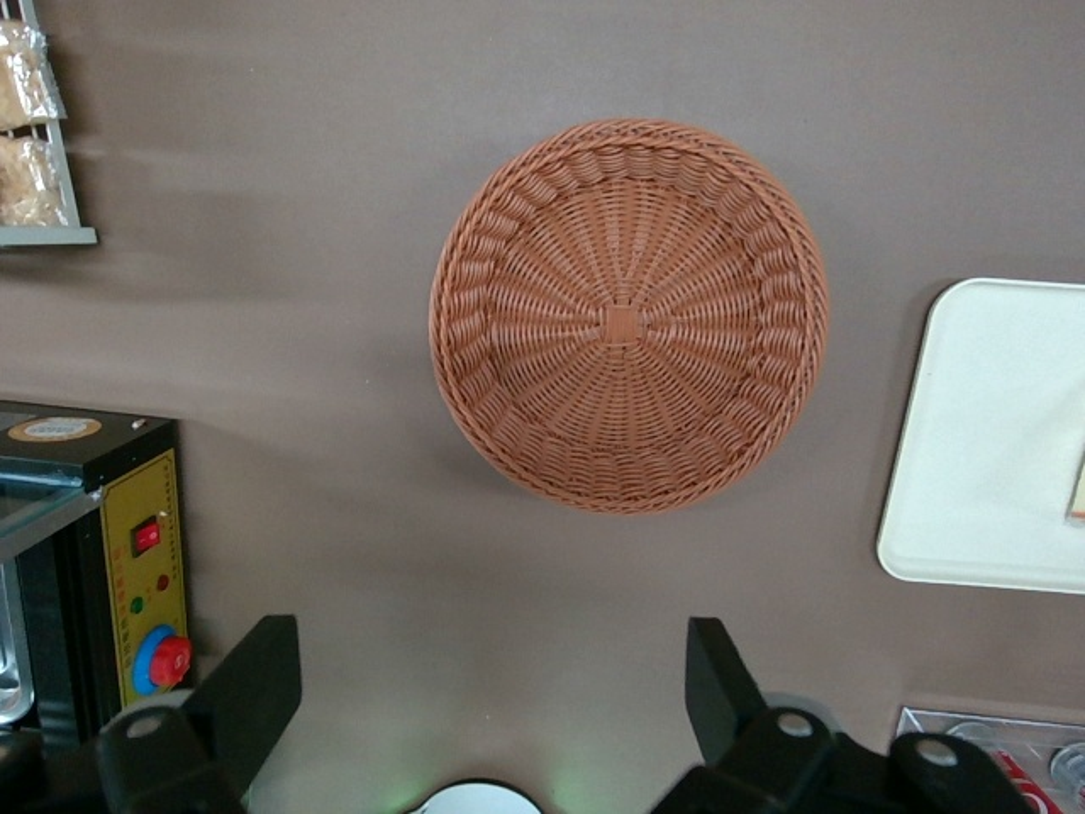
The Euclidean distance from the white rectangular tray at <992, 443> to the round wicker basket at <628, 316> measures thirteen inches.
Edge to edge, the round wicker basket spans eleven inches.
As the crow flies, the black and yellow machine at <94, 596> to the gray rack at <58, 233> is eleven inches.
